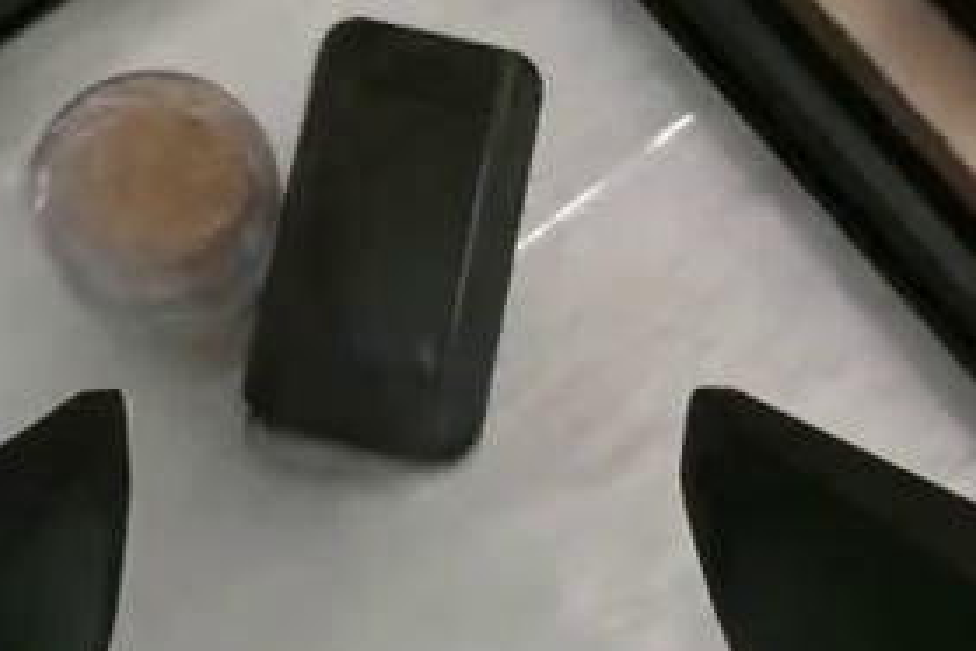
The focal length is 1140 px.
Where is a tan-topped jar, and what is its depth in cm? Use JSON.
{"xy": [148, 187], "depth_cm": 17.7}
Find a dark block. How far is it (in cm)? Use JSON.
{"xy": [397, 236], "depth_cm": 15.4}
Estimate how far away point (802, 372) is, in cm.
23.2
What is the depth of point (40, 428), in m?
0.10
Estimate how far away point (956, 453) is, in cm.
23.0
